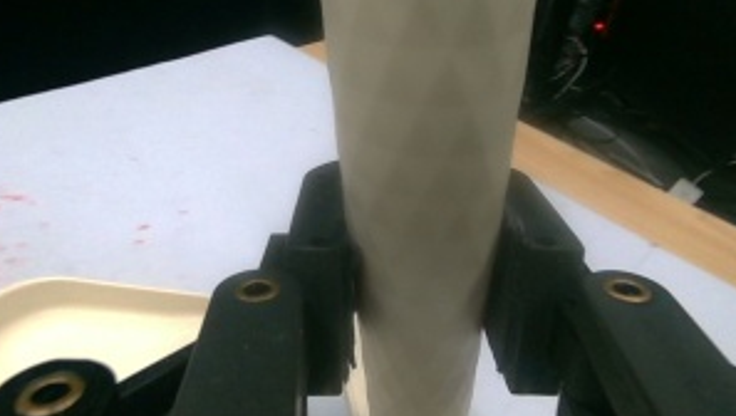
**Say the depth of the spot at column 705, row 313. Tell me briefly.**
The depth is 0.291 m.

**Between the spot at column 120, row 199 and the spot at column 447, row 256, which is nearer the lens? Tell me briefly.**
The spot at column 447, row 256, I think.

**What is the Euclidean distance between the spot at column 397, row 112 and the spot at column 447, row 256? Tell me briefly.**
Around 0.024 m.

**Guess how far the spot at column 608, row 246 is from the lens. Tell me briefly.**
Estimated at 0.328 m.

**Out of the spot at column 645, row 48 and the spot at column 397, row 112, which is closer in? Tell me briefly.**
The spot at column 397, row 112 is closer.

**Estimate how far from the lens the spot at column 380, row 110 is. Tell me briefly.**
Close to 0.066 m.

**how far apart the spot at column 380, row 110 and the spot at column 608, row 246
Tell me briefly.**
Roughly 0.302 m.

